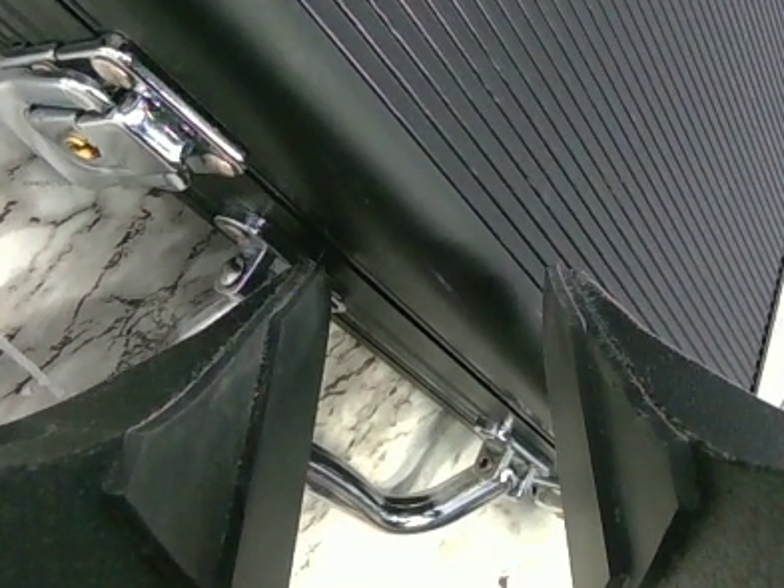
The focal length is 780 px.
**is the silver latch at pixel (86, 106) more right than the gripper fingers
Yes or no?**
no

